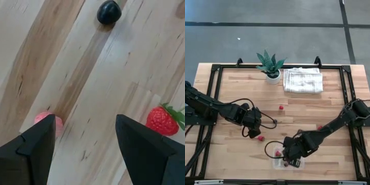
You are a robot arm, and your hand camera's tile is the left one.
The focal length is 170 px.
- Say how far the tool tip is from the loose strawberry at column 163, row 119. [centimeters] Round it.
- 10 centimeters
